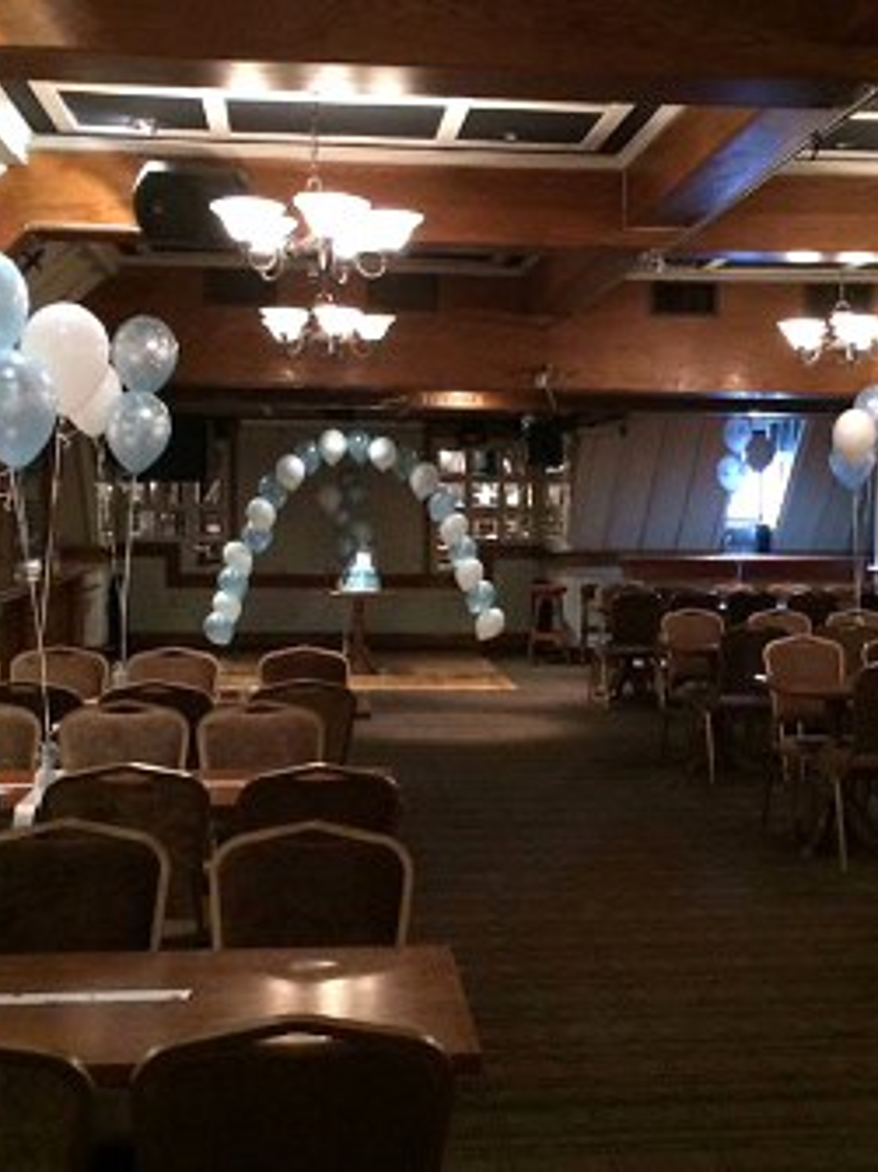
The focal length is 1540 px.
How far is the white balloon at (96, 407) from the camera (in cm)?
818.0
